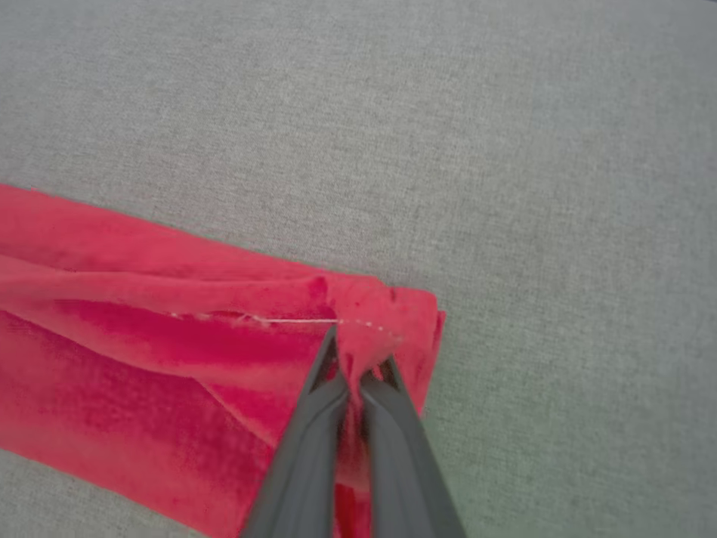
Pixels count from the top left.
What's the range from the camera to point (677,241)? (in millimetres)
178
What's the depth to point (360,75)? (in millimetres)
216
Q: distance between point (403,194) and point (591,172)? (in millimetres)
97
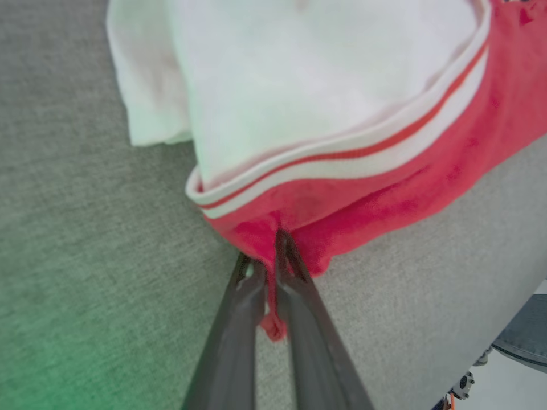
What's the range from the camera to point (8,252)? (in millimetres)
75
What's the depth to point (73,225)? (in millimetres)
80
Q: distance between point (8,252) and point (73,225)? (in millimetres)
18
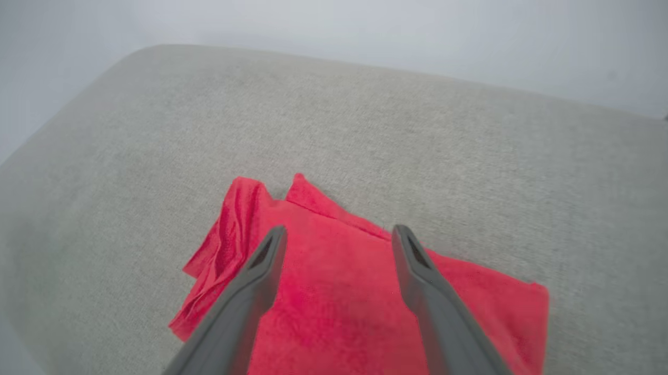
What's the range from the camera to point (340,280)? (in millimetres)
167
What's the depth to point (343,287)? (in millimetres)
165
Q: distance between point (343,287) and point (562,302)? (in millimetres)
154
